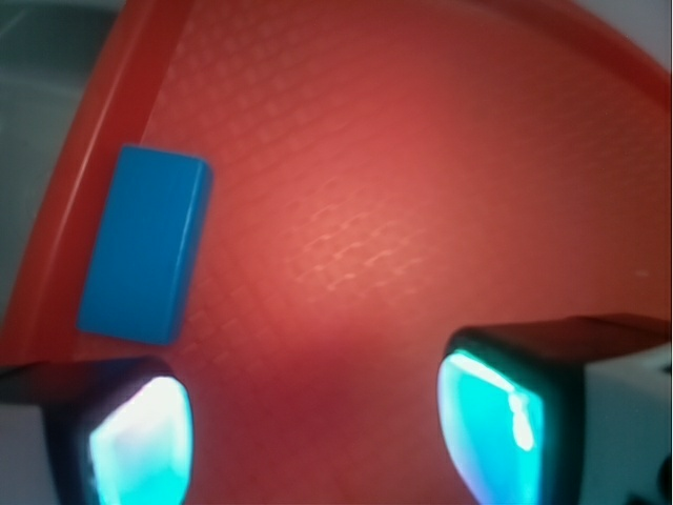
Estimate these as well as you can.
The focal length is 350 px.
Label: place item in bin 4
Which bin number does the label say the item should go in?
The label says it should go in bin 4.
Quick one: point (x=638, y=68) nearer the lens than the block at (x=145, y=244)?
no
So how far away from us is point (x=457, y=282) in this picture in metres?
Depth: 0.129 m.
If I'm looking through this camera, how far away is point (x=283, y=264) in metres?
Estimated at 0.120 m.
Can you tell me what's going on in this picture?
A blue rectangular block lies near the edge of a textured red tray, with two gripper fingers reaching in from the bottom of the view.
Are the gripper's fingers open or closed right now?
Open
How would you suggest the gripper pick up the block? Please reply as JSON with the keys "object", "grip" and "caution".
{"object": "blue block", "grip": "close the fingers on its two long sides", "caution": "avoid bumping the tray's raised rim beside it"}
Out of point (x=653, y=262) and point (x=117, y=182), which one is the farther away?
My answer is point (x=653, y=262).
